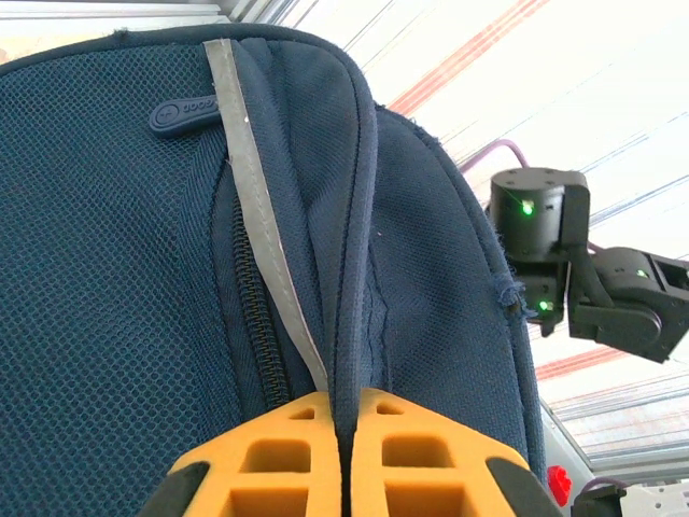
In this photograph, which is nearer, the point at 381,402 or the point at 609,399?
the point at 381,402

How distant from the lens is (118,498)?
0.350 ft

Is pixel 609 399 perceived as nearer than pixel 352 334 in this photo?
No

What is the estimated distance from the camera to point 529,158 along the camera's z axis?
1.951 ft

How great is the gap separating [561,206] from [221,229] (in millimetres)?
266

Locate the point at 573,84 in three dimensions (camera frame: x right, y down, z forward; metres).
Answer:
(0.300, -0.220, 0.533)

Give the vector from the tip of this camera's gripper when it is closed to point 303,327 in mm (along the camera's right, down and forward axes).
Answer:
(-10, -17, 7)

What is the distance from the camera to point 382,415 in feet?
0.253

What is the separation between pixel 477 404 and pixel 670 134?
1.960 feet

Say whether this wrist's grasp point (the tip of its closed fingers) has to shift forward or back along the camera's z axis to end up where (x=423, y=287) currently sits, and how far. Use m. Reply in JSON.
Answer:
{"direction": "forward", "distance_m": 0.024}

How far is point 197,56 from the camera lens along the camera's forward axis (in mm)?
143

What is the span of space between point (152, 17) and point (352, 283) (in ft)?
1.746

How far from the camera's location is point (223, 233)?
123mm

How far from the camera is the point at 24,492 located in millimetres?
109

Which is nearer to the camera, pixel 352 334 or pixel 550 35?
pixel 352 334

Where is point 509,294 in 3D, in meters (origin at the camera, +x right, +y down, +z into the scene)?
(0.042, 0.010, 0.103)

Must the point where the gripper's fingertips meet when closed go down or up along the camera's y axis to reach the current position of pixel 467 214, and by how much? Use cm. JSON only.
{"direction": "up", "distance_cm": 4.5}

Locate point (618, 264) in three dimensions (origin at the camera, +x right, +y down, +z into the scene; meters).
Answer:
(0.217, 0.007, 0.324)

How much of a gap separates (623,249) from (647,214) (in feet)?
0.993

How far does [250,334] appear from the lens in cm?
11.4

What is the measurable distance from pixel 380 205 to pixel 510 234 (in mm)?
221

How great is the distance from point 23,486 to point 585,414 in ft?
2.907

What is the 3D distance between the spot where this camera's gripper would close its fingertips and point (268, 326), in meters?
0.031

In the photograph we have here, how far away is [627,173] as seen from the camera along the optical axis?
22.02 inches

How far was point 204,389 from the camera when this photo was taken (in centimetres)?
11.4

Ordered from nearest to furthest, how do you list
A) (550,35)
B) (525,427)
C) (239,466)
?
(239,466) < (525,427) < (550,35)

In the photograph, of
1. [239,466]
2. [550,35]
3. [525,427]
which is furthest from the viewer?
[550,35]
